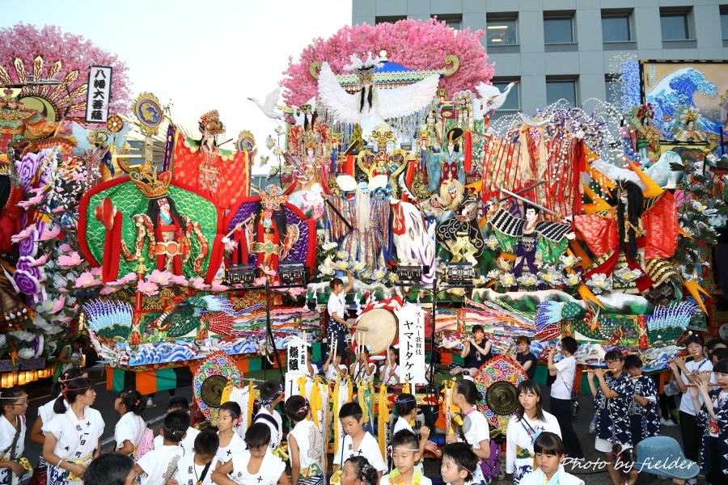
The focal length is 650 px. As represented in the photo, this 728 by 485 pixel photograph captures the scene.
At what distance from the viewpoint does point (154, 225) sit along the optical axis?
9719 mm

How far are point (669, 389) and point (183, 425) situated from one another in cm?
631

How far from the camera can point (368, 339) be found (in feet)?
26.1

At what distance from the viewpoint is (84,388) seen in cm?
465

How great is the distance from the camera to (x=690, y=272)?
9.90 metres

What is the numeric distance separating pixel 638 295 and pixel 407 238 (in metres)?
3.53

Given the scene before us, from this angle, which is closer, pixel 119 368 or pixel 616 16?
pixel 119 368

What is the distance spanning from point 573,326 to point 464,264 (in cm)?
187

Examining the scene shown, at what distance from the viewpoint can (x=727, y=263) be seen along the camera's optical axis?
11086 mm

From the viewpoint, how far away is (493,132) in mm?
13625

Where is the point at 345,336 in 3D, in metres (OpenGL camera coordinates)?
(-0.25, -1.28, -8.75)

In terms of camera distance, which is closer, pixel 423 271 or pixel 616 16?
pixel 423 271

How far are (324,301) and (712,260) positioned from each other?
6947 millimetres

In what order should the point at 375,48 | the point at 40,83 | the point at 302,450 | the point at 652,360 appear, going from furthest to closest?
the point at 375,48 → the point at 40,83 → the point at 652,360 → the point at 302,450

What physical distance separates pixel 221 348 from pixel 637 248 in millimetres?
6500

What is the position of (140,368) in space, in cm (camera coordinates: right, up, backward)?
(-316, -178, -912)

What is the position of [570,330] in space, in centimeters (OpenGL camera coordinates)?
(295, -125, -922)

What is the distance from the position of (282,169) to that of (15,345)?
18.9 feet

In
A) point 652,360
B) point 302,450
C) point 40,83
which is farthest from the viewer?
point 40,83

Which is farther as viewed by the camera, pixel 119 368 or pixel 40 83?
pixel 40 83

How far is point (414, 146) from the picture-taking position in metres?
12.9

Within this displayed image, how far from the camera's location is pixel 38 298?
10.6 meters

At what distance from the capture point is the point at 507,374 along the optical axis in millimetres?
6285
